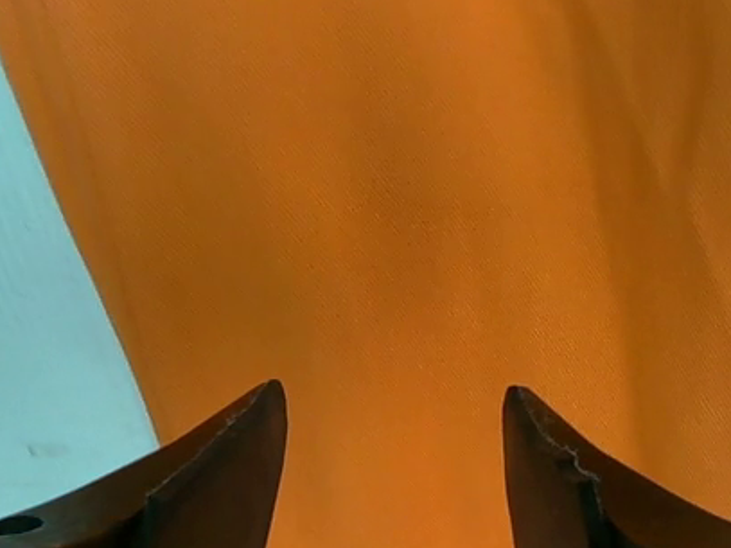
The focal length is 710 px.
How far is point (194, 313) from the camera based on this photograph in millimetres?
239

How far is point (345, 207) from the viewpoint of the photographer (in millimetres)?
229

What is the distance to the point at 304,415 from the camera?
24.8cm

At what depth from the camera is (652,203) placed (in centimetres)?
22.5

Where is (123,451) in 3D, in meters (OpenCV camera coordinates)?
(-0.088, 0.065, 0.259)

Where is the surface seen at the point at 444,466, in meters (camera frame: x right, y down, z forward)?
(0.029, 0.071, 0.254)

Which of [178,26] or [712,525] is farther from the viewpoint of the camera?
[178,26]

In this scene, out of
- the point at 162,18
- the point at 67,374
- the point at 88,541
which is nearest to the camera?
the point at 88,541

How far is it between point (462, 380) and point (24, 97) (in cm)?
16.5

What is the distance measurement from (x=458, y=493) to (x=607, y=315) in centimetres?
8.6

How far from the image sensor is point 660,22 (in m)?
0.21

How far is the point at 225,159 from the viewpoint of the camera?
0.23m

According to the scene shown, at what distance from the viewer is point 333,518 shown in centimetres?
25.8

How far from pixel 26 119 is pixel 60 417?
4.03 inches

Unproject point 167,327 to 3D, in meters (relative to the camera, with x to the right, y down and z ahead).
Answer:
(-0.066, 0.018, 0.241)

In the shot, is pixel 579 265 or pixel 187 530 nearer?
pixel 187 530

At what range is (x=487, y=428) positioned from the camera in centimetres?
25.0

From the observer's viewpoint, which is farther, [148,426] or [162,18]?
[148,426]

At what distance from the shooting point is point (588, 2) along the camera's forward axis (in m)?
0.21

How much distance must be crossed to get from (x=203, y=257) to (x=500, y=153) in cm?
10.1

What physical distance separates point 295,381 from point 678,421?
0.462 ft

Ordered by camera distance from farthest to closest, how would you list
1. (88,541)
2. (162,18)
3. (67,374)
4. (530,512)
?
(67,374) → (162,18) → (530,512) → (88,541)

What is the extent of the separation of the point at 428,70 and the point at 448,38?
1.1cm
